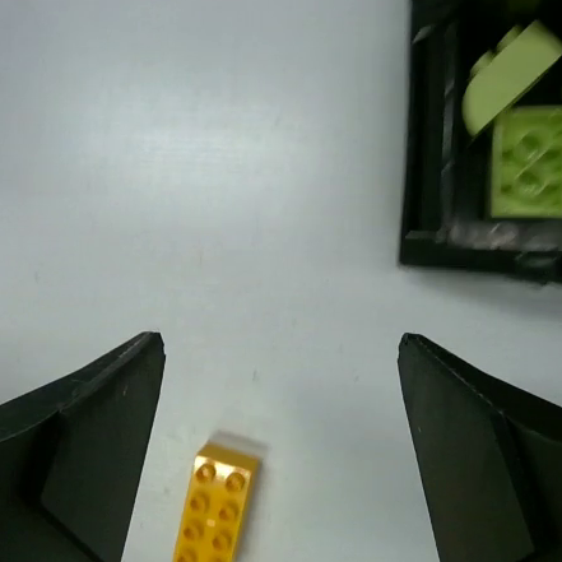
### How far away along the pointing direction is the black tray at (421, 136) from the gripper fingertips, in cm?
10.9 centimeters.

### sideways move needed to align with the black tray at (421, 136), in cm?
Right 6.2 centimeters.

